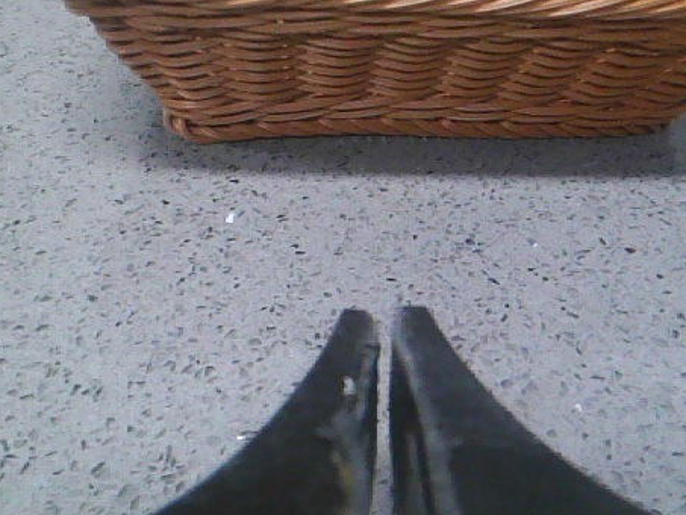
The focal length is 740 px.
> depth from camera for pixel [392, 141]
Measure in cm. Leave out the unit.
25.0
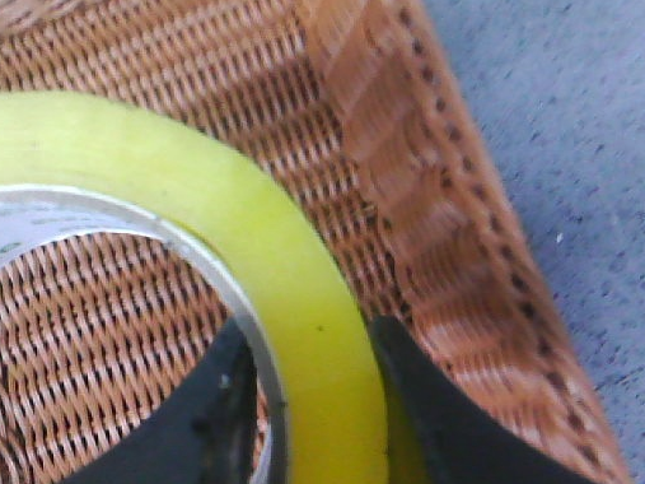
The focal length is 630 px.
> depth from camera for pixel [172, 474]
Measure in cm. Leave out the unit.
6.8
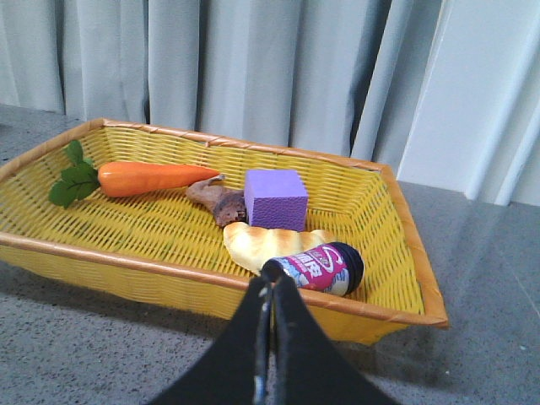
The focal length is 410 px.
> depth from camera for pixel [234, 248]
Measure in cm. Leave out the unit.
39.8
